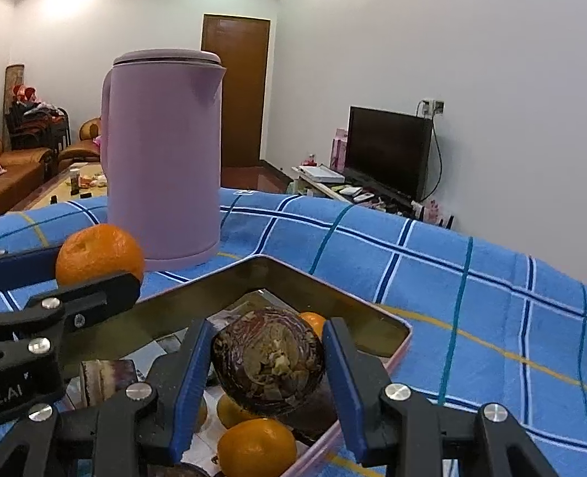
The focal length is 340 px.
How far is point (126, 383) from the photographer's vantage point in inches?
6.17

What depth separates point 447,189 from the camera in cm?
164.1

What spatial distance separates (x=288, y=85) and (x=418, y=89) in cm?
213.7

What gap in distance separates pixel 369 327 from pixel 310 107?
3.129 m

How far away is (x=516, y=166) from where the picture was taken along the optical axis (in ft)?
4.017

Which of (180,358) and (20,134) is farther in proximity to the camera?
(20,134)

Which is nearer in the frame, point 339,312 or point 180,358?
point 180,358

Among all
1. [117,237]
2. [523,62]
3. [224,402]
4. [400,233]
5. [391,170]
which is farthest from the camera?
[391,170]

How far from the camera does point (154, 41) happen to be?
342.3 centimetres

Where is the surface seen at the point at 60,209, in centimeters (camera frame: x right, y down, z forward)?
(-31.3, -4.0, 37.8)

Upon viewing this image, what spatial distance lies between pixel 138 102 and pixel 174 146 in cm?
5.8

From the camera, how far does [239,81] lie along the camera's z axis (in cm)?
398.4

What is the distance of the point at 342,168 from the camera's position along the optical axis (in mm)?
2443

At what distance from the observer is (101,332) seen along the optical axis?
189 mm

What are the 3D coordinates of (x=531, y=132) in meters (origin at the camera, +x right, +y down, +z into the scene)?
(1.019, -0.441, 1.130)

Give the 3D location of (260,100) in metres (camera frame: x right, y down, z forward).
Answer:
(-0.414, -1.809, 4.169)

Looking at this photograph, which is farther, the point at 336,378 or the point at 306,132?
the point at 306,132

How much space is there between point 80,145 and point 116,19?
1779 mm

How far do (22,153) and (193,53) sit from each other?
3.382 metres

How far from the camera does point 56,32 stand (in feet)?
9.380

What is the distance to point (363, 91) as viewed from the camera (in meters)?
2.270

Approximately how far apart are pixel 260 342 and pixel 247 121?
14.548 feet

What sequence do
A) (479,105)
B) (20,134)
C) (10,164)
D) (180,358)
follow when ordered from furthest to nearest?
(20,134), (10,164), (479,105), (180,358)
